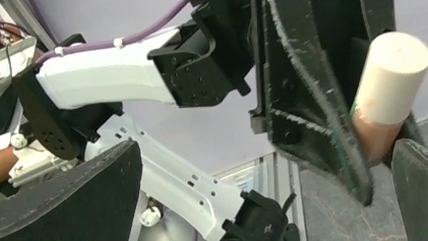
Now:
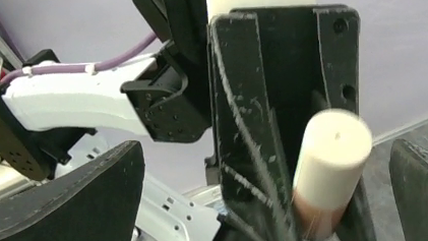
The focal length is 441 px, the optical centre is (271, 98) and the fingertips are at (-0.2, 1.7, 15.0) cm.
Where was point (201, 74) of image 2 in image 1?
[230, 36]
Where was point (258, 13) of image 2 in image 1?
out of view
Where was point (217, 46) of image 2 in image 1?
out of view
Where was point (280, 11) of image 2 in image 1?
out of view
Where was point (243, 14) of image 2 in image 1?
out of view
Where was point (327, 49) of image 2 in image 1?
out of view
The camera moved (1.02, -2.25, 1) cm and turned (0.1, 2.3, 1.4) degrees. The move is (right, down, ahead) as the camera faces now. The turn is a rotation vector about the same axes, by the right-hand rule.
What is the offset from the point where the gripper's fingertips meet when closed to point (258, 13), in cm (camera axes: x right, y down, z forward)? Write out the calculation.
Same point in image 1: out of view, so can't triangulate
Depth by eye: about 21.2 cm
Right of the camera = (x - centre x) * depth / focal length = (258 - 271) * 21.2 / 441 = -0.6 cm
Down from the camera = (y - centre y) * depth / focal length = (13 - 98) * 21.2 / 441 = -4.1 cm
Offset = (right, down, depth) - fingertips = (-0.6, -4.1, 21.2) - (-0.2, 1.7, 15.0) = (-0.4, -5.8, 6.2) cm
Is that point where the fingertips would close? no
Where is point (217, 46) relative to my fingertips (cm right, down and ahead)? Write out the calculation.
Same point in image 1: out of view, so can't triangulate
Depth by eye: about 19.9 cm
Right of the camera = (x - centre x) * depth / focal length = (217 - 271) * 19.9 / 441 = -2.4 cm
Down from the camera = (y - centre y) * depth / focal length = (46 - 98) * 19.9 / 441 = -2.3 cm
Offset = (right, down, depth) - fingertips = (-2.4, -2.3, 19.9) - (-0.2, 1.7, 15.0) = (-2.2, -4.0, 4.9) cm
Is that point where the fingertips would close? no
